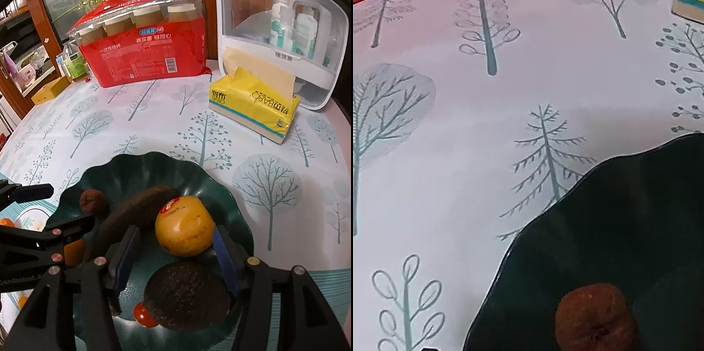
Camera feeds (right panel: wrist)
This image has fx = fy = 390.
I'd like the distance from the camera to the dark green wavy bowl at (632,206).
162 mm
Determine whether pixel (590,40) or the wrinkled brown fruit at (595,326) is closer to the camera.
The wrinkled brown fruit at (595,326)
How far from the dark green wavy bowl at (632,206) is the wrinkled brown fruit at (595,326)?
58 mm
